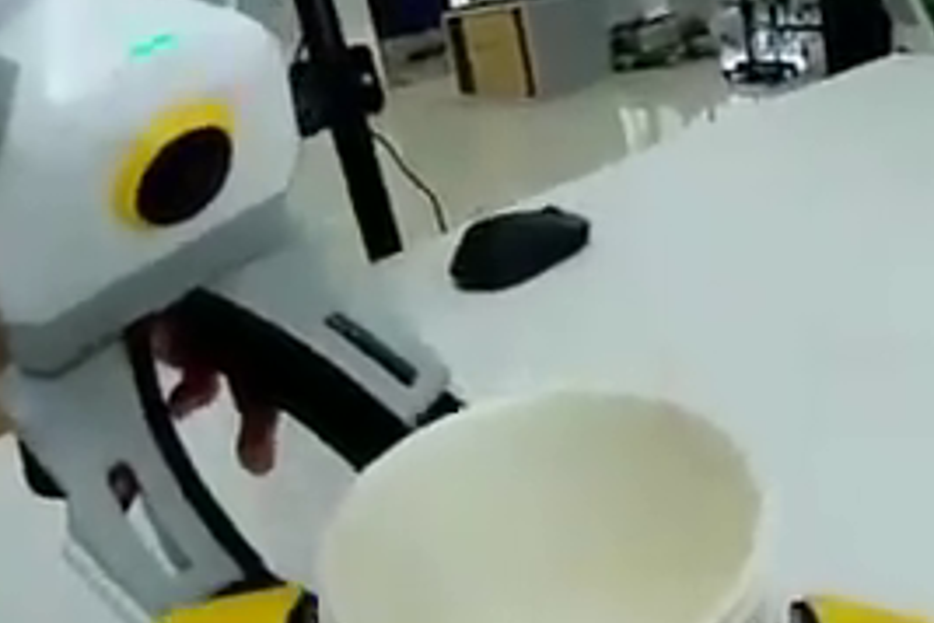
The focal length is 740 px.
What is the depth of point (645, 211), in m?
0.558
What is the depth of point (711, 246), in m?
0.476
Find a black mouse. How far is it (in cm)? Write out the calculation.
Location: (519, 246)
Endpoints: (447, 269), (590, 221)
Size in the image = √((590 − 447)² + (269 − 221)²) = 151 px
Physical size ≈ 10.4 cm
Distance from the camera = focal length × physical size / size in the image = 740 × 10.4 / 151 = 51.0 cm
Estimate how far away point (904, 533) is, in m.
0.219
